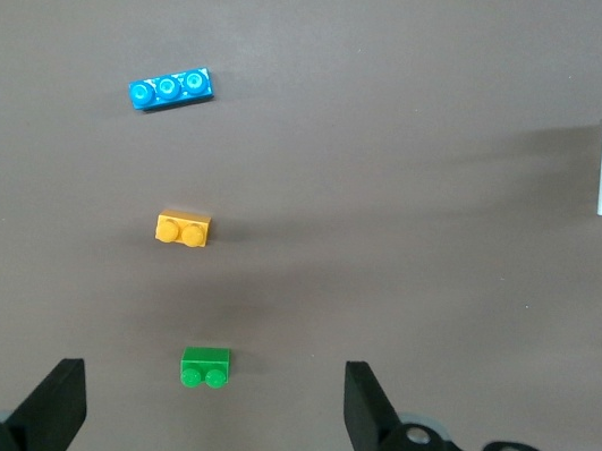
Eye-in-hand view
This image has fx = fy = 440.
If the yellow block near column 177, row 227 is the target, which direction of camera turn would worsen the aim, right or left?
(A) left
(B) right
(B) right
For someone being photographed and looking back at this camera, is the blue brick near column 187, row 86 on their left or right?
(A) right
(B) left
(A) right
